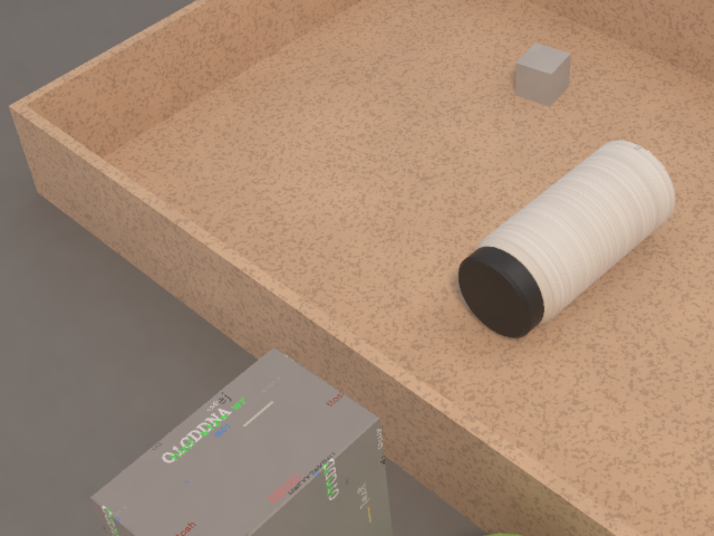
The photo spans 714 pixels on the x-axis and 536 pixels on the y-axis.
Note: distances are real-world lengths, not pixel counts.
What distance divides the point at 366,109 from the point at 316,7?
120mm

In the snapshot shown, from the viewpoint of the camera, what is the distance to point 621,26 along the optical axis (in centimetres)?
94.1

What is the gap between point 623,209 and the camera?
74.3 cm

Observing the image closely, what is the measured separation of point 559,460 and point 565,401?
0.136 feet

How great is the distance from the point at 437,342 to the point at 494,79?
26.2 centimetres

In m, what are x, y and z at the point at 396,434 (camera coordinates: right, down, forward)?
(0.021, 0.088, 0.670)

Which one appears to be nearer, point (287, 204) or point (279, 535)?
point (279, 535)

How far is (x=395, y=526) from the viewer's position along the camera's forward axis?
0.662 m

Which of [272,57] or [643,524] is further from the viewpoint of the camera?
[272,57]

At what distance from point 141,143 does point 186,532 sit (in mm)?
487

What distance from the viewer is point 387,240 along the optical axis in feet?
2.675

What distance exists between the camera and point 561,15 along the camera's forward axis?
98.1 centimetres

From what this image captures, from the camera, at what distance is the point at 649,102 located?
0.896 metres

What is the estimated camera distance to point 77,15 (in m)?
1.045

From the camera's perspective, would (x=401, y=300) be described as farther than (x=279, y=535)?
Yes

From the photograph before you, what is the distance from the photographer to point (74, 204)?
84.3cm

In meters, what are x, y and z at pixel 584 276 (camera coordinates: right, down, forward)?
(0.131, 0.005, 0.730)
